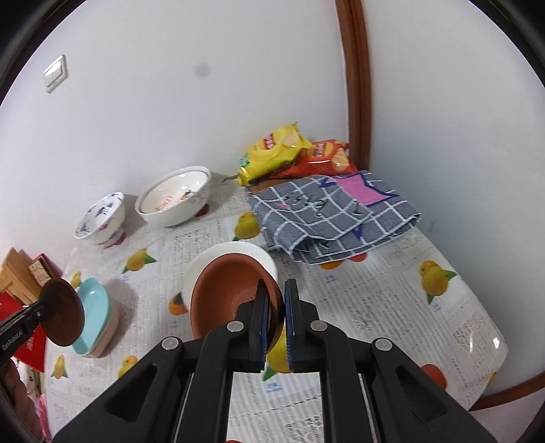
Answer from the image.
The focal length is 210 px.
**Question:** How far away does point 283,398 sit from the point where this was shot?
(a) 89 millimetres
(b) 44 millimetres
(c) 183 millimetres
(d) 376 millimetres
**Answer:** (c)

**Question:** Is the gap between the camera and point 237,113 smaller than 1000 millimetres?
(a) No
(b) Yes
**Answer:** (b)

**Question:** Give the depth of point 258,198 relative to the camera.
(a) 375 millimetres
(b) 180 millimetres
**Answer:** (a)

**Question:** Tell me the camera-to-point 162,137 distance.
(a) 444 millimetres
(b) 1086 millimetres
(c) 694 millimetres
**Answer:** (a)

